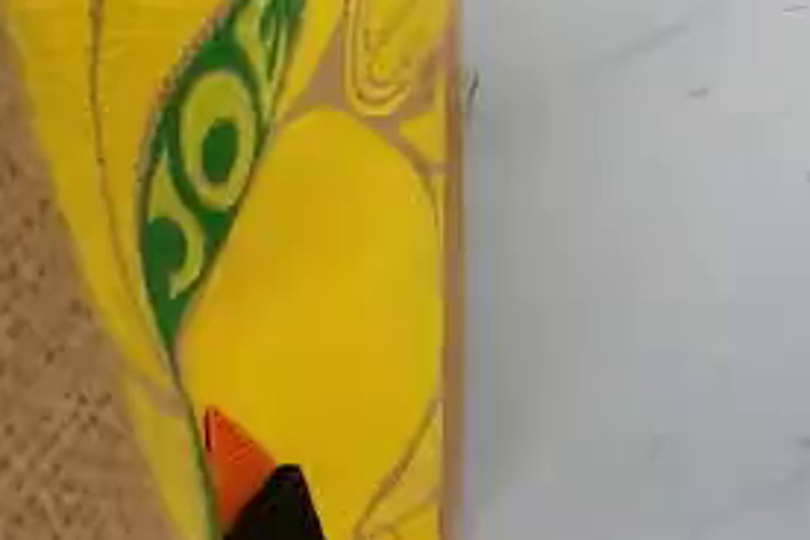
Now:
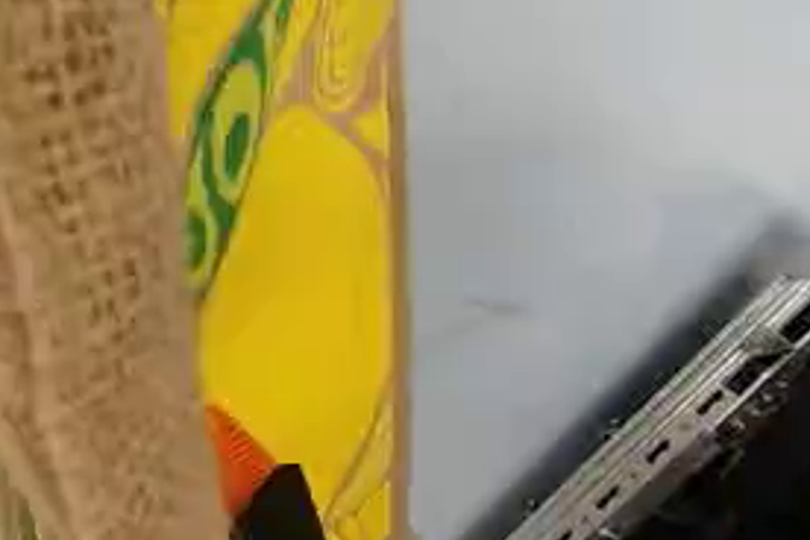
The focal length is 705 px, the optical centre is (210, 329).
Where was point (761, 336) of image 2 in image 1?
out of view
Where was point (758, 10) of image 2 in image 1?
out of view
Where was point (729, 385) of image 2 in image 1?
out of view
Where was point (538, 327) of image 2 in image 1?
out of view
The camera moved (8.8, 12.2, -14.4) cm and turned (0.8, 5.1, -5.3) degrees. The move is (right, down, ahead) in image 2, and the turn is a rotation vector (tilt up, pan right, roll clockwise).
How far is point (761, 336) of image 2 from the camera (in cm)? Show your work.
Match in image 1: out of view, so can't triangulate
Depth by eye: about 50.0 cm
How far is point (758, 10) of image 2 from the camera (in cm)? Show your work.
Match in image 1: out of view, so can't triangulate
Depth by eye: about 47.7 cm
